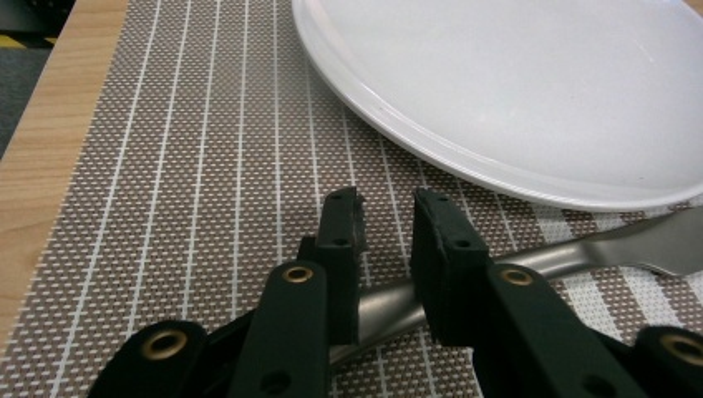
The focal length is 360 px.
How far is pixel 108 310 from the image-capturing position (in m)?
0.094

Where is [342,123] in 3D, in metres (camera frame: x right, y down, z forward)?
(-0.003, -0.029, 0.138)

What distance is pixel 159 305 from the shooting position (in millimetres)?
96

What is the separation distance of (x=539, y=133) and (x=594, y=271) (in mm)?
56

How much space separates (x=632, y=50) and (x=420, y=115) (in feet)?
0.426

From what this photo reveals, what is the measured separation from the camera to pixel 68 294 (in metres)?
0.095

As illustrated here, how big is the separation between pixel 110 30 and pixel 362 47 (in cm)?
10.6

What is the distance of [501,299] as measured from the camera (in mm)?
61

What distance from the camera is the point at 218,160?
0.402 feet

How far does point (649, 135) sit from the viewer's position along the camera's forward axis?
0.481 ft

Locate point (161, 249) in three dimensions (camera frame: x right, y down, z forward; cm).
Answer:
(-5.5, 1.5, 10.4)

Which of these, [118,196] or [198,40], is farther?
[198,40]

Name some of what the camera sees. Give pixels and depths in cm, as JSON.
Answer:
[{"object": "small plate", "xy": [538, 92], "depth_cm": 15.5}]

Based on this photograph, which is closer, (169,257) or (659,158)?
(169,257)

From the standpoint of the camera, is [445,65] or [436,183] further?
[445,65]

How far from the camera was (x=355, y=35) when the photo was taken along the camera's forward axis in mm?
156

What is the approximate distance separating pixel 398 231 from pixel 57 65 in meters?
0.143

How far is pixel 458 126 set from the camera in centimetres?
13.6
